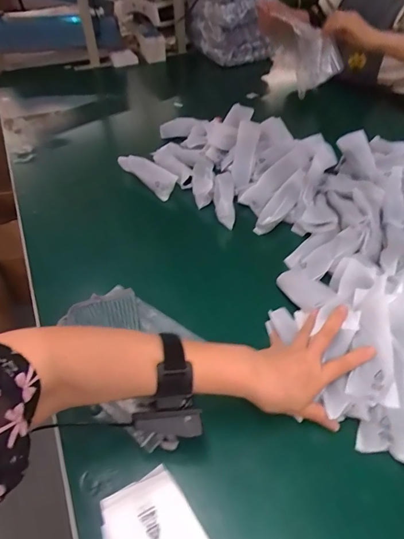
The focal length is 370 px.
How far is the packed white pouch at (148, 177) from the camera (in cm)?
78.3
